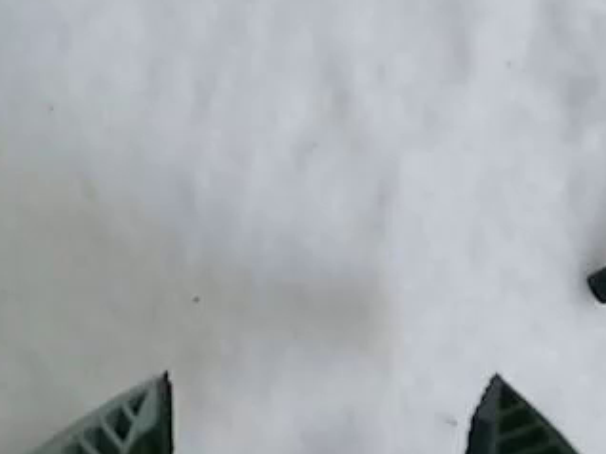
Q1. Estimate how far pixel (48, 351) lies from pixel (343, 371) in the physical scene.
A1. approx. 1.9 inches

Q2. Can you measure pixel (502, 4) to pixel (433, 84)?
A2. approx. 0.6 inches

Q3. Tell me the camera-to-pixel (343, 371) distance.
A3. approx. 5.5 inches

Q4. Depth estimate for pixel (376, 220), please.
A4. approx. 5.4 inches

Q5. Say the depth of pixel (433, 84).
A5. approx. 5.3 inches

